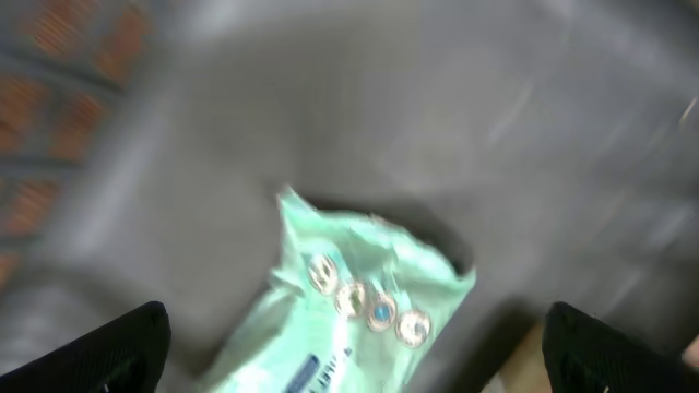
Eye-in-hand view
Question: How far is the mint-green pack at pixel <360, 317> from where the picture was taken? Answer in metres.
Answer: approx. 0.133 m

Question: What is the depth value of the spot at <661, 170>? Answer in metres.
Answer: approx. 0.143 m

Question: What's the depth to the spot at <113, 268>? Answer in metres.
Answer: approx. 0.164 m

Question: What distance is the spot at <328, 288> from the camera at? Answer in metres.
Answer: approx. 0.136 m

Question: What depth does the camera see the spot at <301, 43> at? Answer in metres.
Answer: approx. 0.149 m

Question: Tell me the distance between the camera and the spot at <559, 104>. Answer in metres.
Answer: approx. 0.144 m

